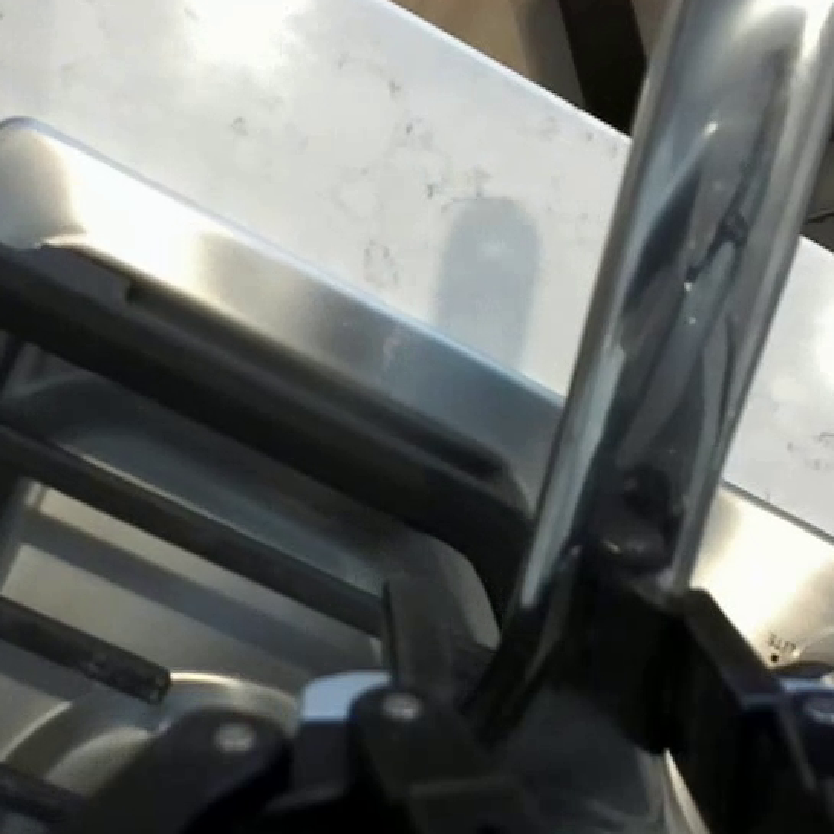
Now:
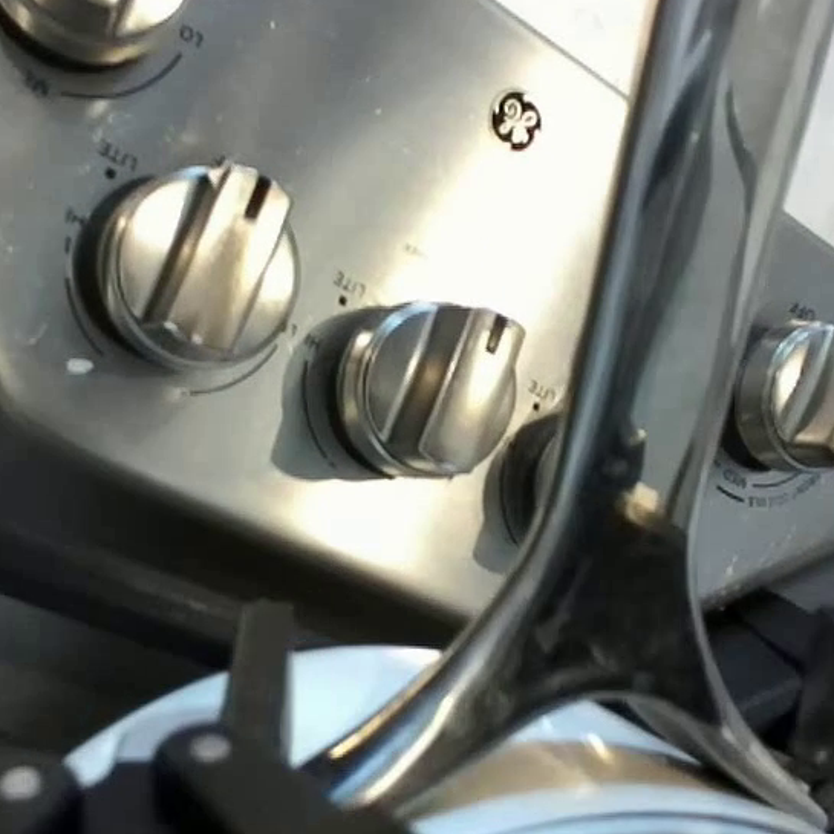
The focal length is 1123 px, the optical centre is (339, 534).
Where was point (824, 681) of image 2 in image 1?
on the gripper
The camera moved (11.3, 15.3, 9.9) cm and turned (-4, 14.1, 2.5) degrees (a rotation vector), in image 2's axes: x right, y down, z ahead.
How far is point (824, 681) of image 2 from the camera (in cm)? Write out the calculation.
In image 1: it moves with the camera, so can't triangulate
Depth by eye ≈ 15.8 cm
